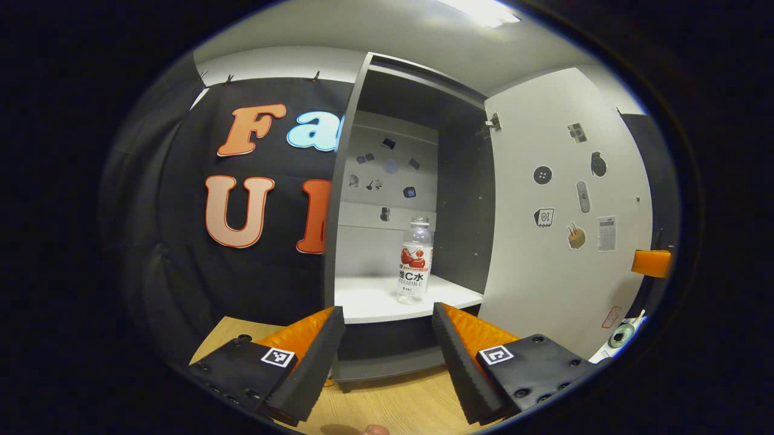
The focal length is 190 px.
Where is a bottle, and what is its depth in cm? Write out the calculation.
Position in the image: (415, 263)
Endpoints: (400, 258), (431, 262)
Apparent size = √((431 - 400)² + (262 - 258)²) = 31 px
Actual size ≈ 6.1 cm
Depth = focal length · actual size / apparent size = 190 · 6.1 / 31 = 37.4 cm
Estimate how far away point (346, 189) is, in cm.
56.4
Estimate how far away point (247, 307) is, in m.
0.575
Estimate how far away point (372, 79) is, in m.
0.359
